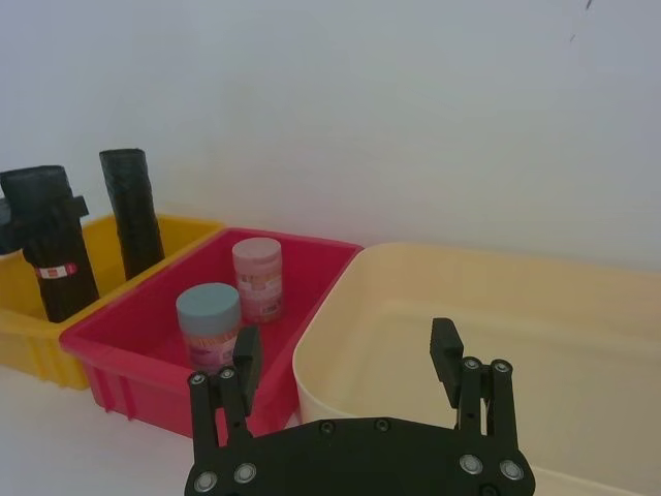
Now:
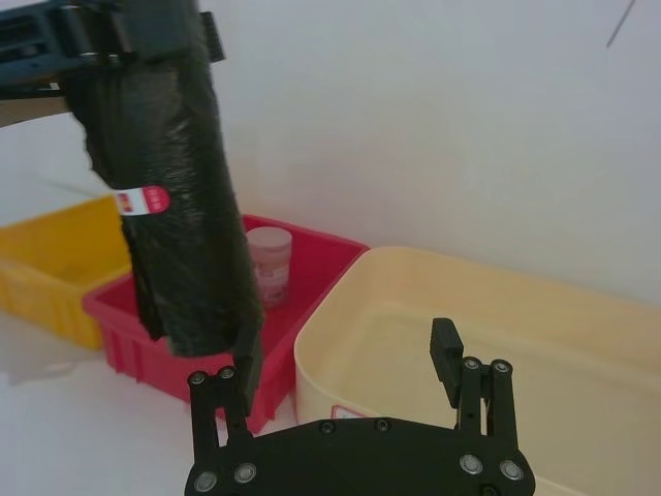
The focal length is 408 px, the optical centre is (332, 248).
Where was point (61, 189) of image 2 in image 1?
hidden
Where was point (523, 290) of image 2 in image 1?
[529, 273]
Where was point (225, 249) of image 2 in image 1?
moved
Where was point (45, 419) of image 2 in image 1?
[30, 473]
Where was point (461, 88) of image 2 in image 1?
[438, 70]
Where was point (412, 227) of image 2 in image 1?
[405, 221]
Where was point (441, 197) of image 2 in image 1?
[432, 186]
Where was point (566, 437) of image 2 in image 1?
[596, 424]
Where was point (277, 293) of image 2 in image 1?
[272, 307]
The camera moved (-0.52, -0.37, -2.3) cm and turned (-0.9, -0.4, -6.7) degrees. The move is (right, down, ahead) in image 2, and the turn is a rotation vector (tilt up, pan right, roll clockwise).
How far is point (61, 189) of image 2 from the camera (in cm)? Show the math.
In image 1: hidden, so can't triangulate
Estimated depth ≈ 71.4 cm
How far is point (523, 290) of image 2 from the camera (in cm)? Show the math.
In image 1: (529, 273)
Lens distortion: small
Corrected for the turn = (529, 273) rotated by (0.9, 0.4, 6.7) degrees = (528, 290)
Parallax in x = 528 - 523 = 5 px, too small to triangulate
Estimated depth ≈ 42.6 cm
